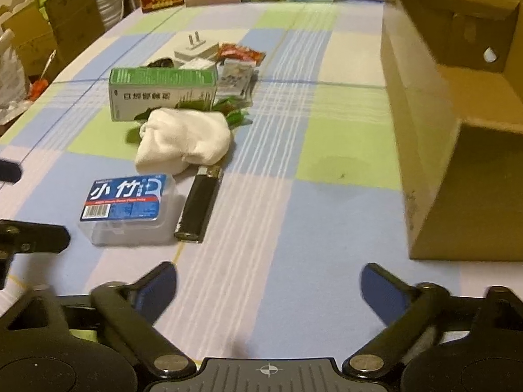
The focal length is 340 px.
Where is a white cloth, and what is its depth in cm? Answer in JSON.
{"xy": [176, 139], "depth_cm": 30.0}
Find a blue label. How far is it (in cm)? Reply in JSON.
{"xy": [127, 197], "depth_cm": 26.2}
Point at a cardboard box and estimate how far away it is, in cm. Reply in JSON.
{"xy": [510, 129], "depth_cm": 13.7}
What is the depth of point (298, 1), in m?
0.63
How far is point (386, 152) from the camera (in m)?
0.32
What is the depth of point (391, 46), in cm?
34.5
